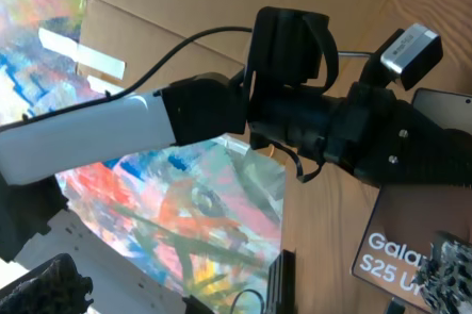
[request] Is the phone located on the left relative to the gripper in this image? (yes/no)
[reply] no
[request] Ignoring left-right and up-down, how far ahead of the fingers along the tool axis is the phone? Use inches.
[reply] 5.8 inches
